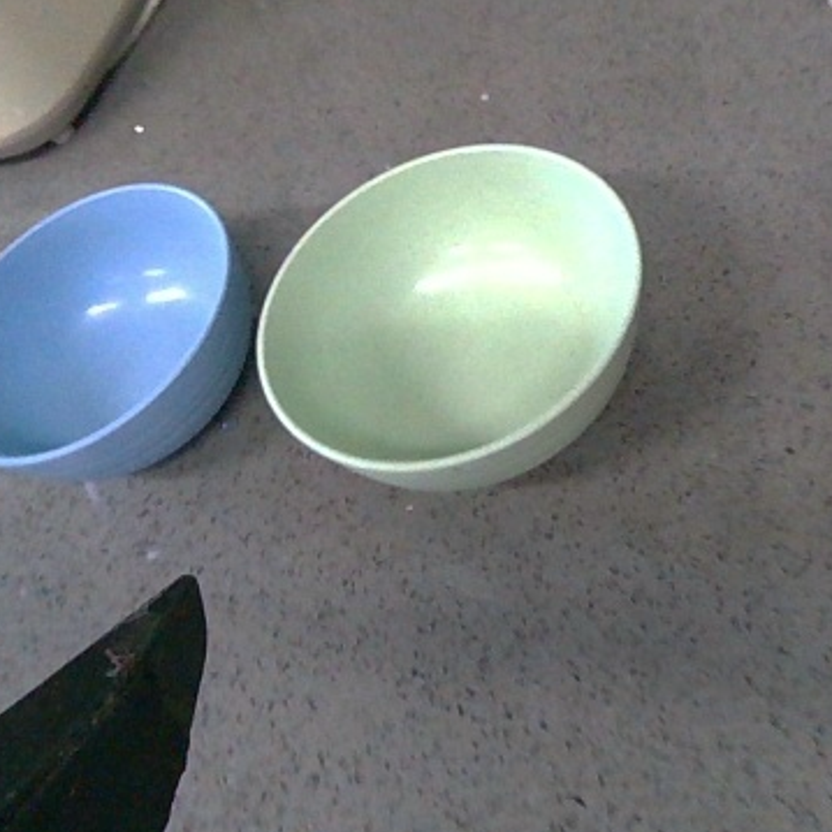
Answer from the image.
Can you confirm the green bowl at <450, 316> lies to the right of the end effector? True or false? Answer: False.
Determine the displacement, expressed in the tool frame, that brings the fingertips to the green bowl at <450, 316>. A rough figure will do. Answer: 2 cm left / 8 cm down / 25 cm forward.
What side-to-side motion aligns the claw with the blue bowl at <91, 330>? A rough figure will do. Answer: 18 cm left.
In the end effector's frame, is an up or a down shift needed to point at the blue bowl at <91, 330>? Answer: Down.
